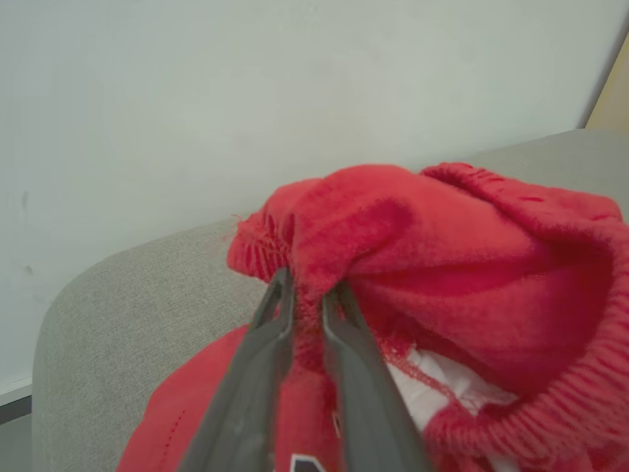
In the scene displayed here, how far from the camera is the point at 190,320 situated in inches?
8.81

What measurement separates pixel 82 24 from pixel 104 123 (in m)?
0.096

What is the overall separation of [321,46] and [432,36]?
185 mm

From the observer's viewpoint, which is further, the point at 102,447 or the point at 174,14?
the point at 174,14

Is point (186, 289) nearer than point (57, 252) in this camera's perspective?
Yes

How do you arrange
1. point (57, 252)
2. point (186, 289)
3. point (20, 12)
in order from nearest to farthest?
1. point (186, 289)
2. point (20, 12)
3. point (57, 252)

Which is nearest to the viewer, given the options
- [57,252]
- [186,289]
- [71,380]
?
[71,380]

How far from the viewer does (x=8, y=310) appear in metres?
0.435

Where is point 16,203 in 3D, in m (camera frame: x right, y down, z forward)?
(-0.333, -0.037, 0.374)

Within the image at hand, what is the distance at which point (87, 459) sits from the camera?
0.167m

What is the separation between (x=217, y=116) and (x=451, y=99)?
40.6 centimetres

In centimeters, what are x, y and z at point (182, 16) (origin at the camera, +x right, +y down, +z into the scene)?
(-13.8, -22.8, 35.3)

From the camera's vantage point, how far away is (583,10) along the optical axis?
61.2 centimetres

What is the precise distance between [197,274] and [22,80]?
26.9 cm

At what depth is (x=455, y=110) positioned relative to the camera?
0.613 m

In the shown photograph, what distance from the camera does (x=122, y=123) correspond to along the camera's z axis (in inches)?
15.08

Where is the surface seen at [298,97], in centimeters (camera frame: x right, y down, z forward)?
(-2.3, -18.8, 46.7)

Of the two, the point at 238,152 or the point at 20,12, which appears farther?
the point at 238,152

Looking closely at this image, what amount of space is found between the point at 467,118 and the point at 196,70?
1.614 ft

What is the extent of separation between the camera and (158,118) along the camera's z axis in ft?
1.309

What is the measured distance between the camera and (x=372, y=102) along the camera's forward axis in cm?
52.5

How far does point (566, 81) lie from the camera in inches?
27.74

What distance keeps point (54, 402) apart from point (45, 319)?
0.076 m
